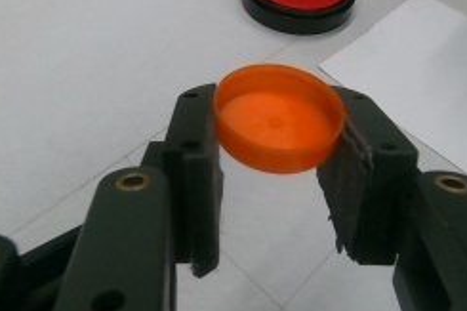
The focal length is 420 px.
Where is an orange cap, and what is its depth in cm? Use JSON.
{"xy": [288, 98], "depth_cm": 9.8}
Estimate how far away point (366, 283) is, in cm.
15.6
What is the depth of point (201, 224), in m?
0.080
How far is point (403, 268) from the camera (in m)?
0.078
